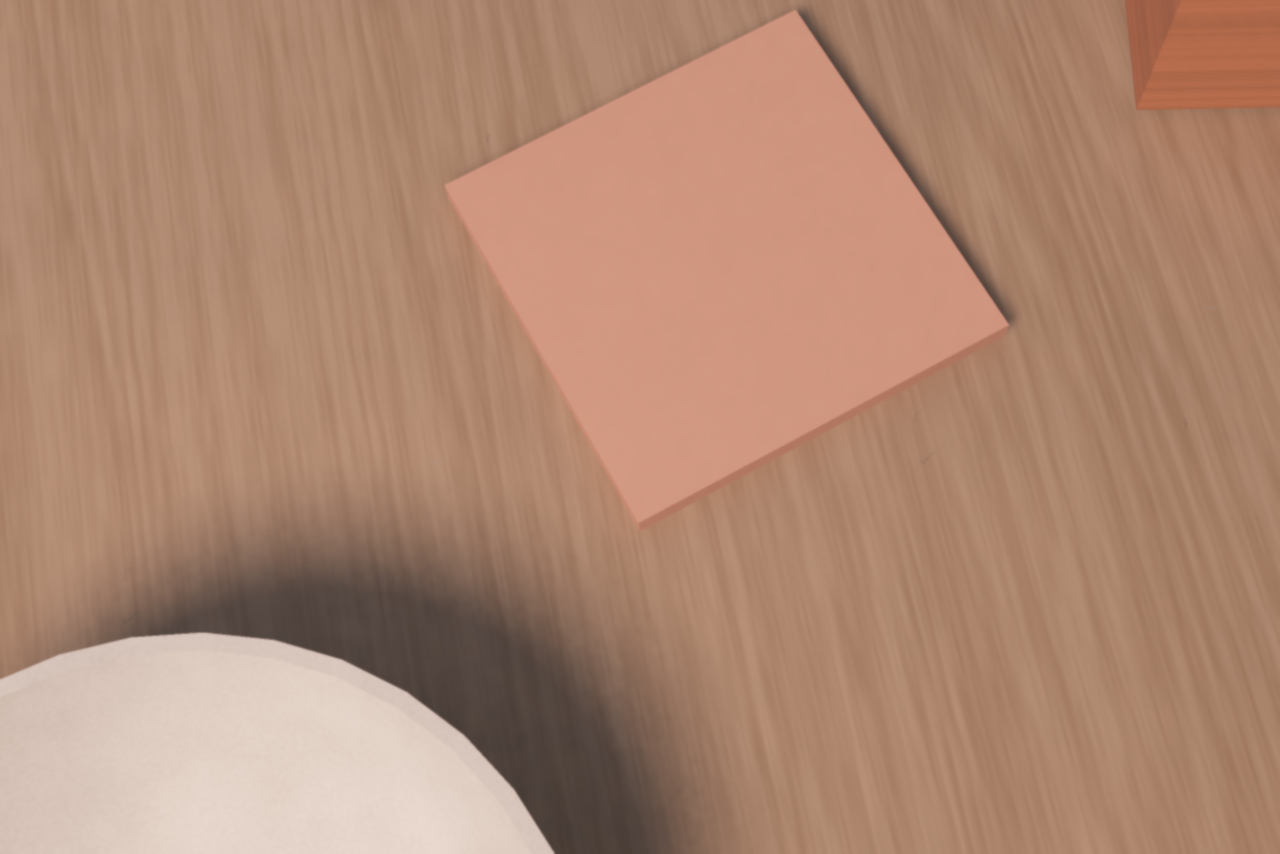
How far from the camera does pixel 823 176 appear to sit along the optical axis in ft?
1.273

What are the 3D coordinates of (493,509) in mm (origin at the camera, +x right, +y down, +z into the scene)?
(-29, 16, 372)

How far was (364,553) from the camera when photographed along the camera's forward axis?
1.214 feet

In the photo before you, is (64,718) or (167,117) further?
(167,117)

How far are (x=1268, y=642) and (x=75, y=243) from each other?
25.3cm

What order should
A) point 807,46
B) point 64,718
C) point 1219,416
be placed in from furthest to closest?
1. point 807,46
2. point 1219,416
3. point 64,718

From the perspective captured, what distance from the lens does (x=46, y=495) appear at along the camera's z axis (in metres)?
0.377

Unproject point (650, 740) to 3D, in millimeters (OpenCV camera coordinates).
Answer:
(2, 59, 355)

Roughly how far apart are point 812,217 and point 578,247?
48 millimetres

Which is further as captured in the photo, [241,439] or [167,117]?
[167,117]

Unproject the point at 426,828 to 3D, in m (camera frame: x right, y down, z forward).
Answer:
(-0.037, 0.070, 0.330)

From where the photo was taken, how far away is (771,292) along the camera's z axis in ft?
1.245

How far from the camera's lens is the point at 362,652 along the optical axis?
363 millimetres

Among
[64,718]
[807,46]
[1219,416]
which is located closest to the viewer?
[64,718]

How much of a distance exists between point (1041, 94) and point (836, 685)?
135 mm

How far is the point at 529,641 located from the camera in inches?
14.27

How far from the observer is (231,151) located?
0.402 meters

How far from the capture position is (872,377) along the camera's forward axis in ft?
1.221

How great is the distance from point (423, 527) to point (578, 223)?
70mm

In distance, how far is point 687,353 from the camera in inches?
14.79

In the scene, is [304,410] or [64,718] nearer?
[64,718]

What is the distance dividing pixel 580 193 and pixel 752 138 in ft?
0.123
